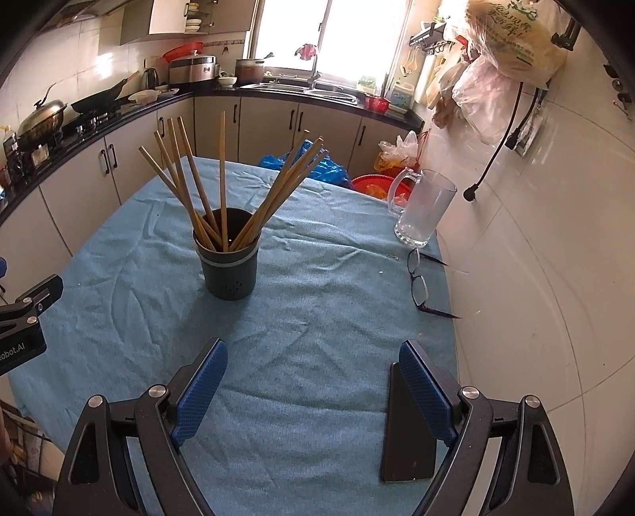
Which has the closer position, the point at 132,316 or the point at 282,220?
the point at 132,316

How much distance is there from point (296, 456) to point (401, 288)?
0.306 metres

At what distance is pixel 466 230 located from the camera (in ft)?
1.911

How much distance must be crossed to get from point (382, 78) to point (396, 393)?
1927 millimetres

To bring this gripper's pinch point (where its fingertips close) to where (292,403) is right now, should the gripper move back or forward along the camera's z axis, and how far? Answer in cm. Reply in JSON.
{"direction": "forward", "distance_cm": 12.2}

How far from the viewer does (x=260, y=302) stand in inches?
13.04

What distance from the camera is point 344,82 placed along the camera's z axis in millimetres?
1417

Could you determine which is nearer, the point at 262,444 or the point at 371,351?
the point at 262,444

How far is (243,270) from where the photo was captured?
28.4 cm

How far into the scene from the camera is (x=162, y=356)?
248mm

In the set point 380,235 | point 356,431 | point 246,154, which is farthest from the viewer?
point 246,154

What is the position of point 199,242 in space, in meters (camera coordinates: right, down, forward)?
(-0.132, -0.037, 0.259)

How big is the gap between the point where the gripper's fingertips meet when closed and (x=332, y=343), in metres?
0.191

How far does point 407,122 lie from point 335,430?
1.444 metres

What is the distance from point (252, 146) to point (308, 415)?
155.1cm

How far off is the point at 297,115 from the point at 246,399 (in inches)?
55.97

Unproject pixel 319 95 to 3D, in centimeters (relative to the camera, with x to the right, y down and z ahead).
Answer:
(3.6, -104.2, 114.4)

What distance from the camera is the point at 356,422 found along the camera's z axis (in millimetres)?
246

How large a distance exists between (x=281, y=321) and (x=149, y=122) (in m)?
1.320

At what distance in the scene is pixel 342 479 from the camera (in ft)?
0.646

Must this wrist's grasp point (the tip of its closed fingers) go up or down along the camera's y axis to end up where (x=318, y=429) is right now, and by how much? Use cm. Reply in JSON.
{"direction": "down", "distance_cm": 13.8}

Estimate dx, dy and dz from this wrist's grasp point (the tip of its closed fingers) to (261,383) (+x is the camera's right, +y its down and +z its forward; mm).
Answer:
(-61, 90, 131)

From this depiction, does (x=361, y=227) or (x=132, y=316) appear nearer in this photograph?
(x=132, y=316)

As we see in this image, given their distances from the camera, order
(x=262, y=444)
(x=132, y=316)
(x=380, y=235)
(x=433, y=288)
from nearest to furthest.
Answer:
(x=262, y=444) → (x=132, y=316) → (x=433, y=288) → (x=380, y=235)

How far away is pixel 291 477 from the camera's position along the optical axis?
19.2 cm

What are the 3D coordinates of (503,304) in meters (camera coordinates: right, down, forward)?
(0.383, 0.060, 0.379)

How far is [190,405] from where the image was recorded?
72 mm
